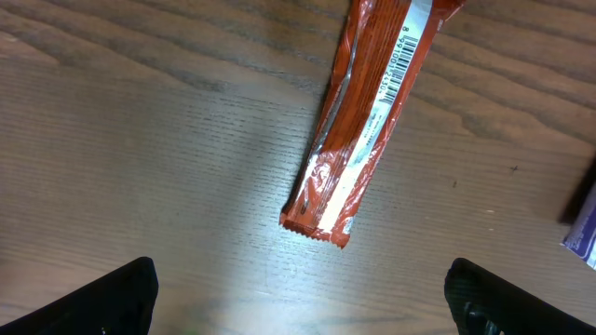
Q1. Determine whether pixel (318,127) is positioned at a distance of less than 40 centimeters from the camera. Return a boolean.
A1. true

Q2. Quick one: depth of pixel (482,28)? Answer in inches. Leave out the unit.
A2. 6.2

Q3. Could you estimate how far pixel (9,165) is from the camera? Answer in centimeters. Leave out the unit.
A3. 21.1

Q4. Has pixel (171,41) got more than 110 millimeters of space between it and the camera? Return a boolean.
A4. true

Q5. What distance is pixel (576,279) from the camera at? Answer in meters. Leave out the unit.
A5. 0.247

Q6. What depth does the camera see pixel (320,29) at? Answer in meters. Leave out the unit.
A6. 0.161

